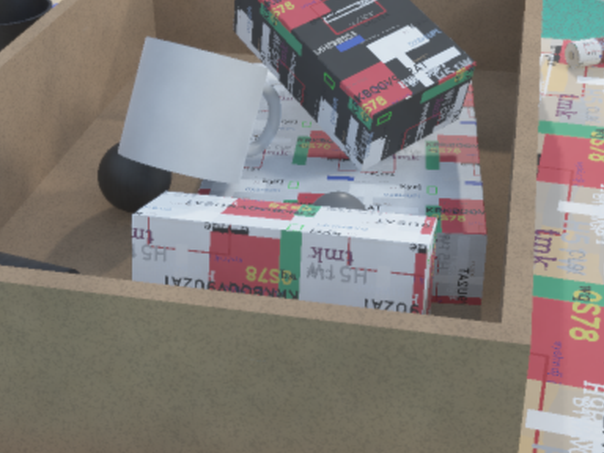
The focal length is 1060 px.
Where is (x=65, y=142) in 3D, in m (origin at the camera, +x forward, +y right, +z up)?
(0.898, -0.203, 0.072)

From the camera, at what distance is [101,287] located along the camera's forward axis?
528 millimetres

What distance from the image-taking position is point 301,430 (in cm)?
54.2

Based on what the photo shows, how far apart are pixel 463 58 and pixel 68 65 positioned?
34.6 centimetres

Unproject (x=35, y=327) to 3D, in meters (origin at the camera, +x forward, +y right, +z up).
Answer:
(0.544, -0.137, -0.052)

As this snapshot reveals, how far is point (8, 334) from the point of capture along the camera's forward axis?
550 millimetres

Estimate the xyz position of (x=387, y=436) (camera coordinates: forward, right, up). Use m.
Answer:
(0.532, 0.042, -0.104)

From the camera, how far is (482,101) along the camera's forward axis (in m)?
0.98

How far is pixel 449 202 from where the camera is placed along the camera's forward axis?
714mm

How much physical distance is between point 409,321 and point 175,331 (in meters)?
0.12

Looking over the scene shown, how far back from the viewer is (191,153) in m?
0.68

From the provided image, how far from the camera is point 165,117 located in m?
0.67

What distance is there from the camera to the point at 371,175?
74.7cm

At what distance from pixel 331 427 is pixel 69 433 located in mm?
147

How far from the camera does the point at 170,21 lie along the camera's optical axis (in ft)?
3.56
